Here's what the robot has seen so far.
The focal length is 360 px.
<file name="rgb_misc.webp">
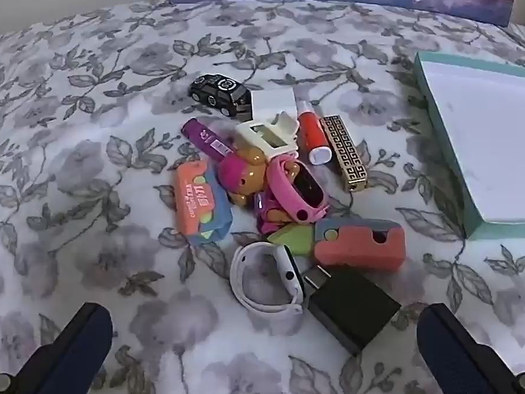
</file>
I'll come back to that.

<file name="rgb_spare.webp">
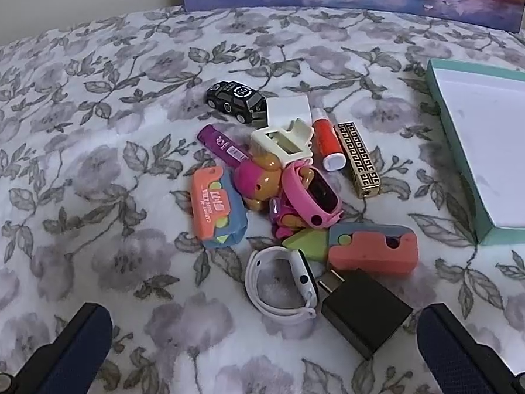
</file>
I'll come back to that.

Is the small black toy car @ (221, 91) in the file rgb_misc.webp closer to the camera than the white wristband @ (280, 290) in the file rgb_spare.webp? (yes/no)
no

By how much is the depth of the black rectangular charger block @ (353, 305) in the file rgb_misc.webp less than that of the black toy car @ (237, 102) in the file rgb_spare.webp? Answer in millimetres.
133 mm

